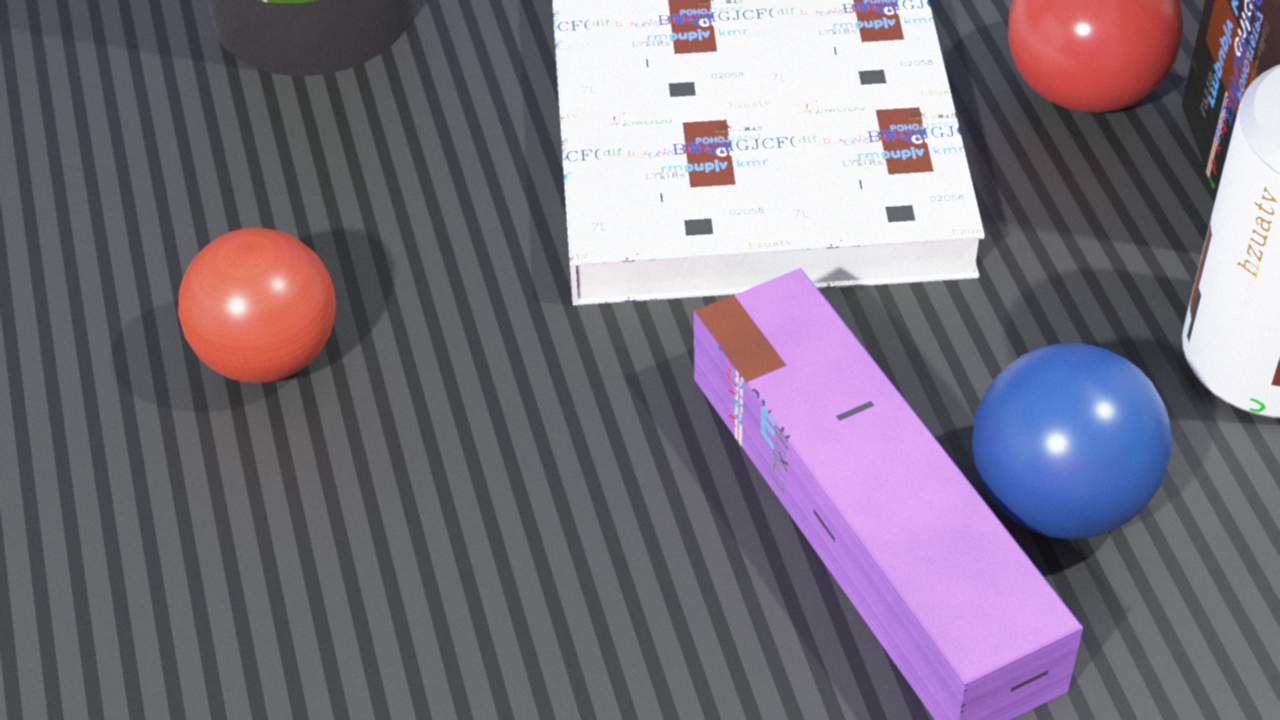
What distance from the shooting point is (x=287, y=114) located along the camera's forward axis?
90.7 centimetres

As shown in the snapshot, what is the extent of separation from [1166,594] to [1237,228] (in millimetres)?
127

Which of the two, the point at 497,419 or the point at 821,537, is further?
the point at 497,419

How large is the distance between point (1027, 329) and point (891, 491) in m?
0.13

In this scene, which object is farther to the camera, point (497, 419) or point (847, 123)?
point (847, 123)

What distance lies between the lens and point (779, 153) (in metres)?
0.85

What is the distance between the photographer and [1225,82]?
2.750 feet

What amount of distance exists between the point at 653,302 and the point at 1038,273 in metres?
0.15

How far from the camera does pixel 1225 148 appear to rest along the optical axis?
33.28 inches

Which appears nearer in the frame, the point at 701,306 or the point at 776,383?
the point at 776,383

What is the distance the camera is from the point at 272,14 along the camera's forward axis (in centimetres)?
89.7

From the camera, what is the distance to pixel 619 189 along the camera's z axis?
33.12 inches

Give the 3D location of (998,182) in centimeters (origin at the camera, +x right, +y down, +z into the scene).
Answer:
(14.3, -7.1, 87.1)

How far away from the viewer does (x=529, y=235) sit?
85.8 centimetres

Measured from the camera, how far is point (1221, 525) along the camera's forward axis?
29.93 inches

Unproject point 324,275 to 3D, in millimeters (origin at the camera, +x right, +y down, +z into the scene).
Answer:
(-115, -31, 793)

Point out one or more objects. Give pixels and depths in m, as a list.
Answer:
- ball (1071, 441): 0.711 m

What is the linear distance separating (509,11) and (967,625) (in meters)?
0.38
